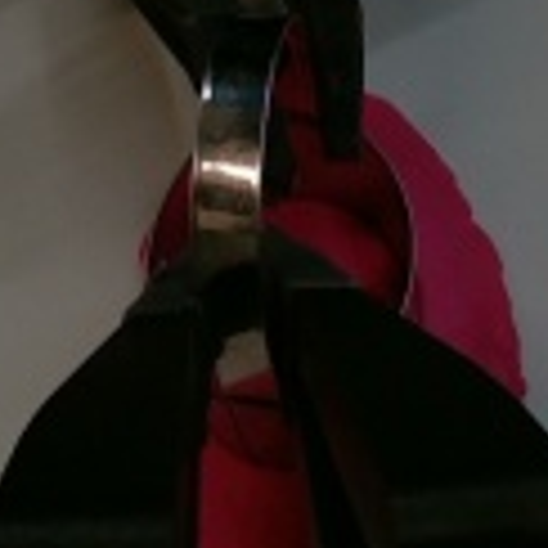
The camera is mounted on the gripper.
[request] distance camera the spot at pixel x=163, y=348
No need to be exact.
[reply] The depth is 11 centimetres.
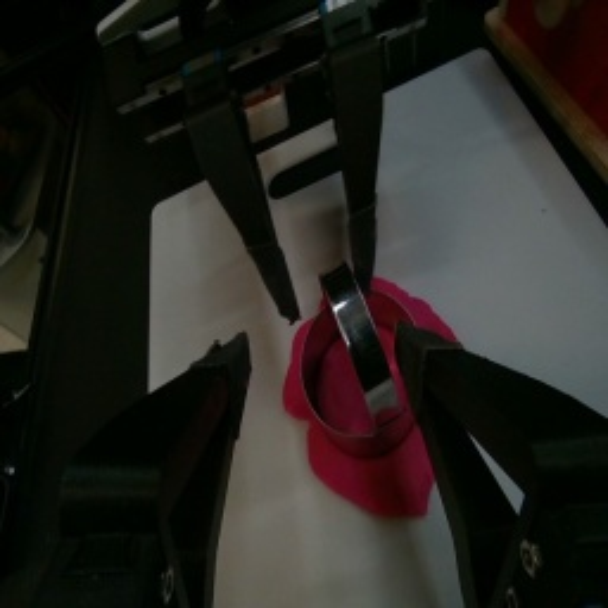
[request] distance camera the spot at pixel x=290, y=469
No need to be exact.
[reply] The depth is 19 centimetres.
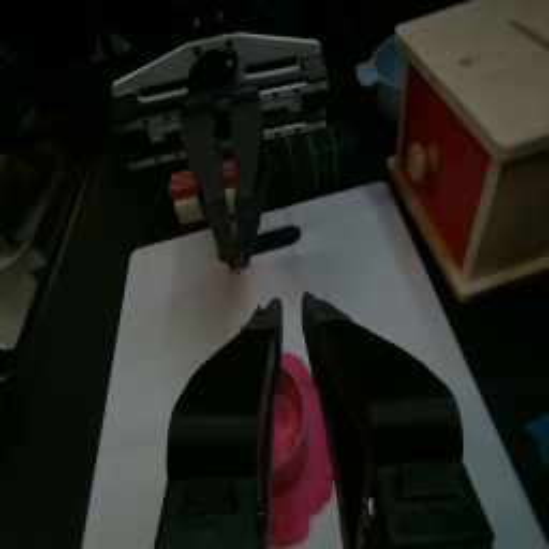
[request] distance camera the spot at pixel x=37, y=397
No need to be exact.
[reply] The depth is 28 centimetres.
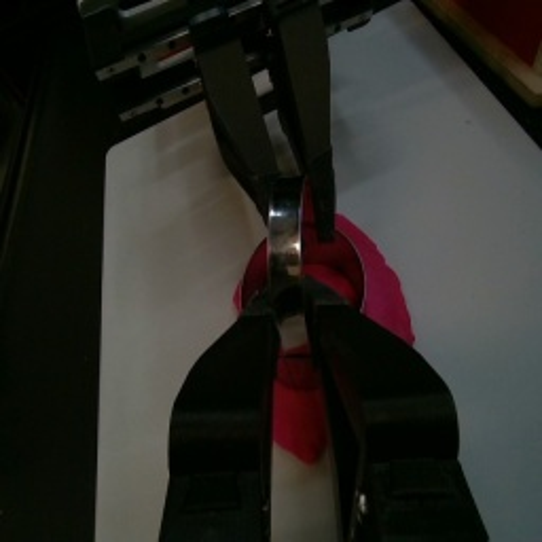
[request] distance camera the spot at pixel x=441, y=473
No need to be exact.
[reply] The depth is 7 centimetres.
